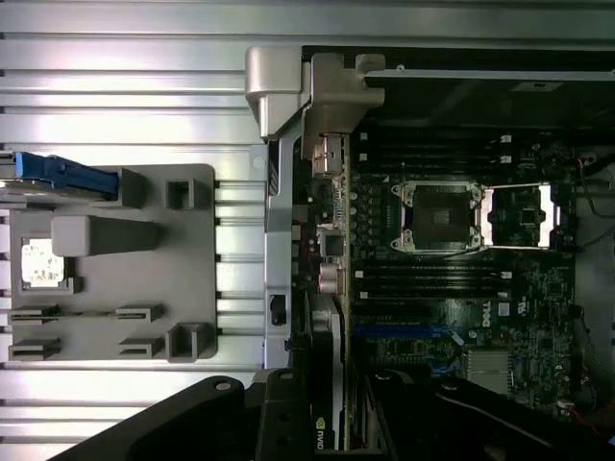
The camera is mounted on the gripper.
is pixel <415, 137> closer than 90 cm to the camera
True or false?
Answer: True
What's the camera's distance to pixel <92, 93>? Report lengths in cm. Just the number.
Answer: 40.8
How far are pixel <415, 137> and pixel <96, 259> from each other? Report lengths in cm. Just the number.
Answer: 36.0
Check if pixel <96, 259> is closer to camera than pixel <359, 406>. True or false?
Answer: False
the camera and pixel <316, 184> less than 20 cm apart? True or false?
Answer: False
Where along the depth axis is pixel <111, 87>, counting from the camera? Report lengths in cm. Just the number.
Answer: 40.7
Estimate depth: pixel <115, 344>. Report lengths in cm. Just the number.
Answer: 40.5
